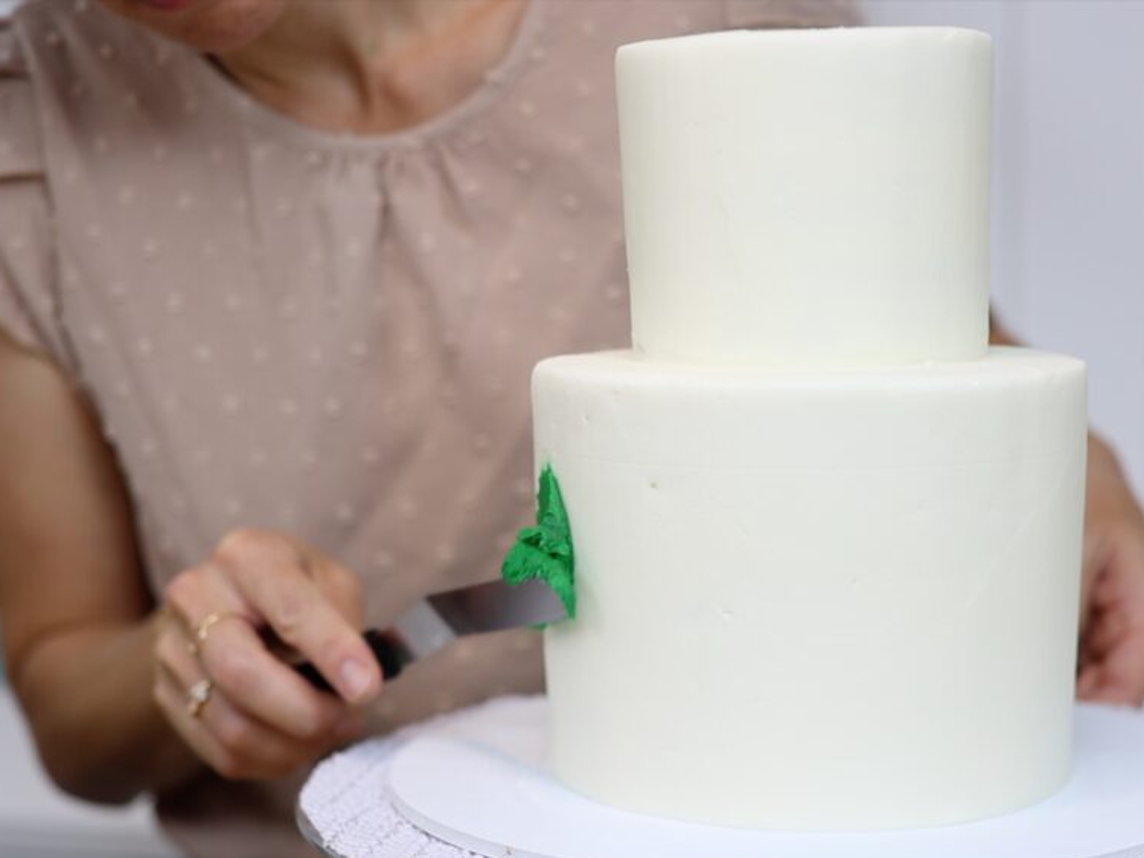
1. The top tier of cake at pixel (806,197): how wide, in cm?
10.9 cm
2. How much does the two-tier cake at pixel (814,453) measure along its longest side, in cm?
23.8 cm
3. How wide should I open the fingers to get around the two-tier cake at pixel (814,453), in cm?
16.3 cm
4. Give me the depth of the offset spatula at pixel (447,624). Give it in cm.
89.5 cm
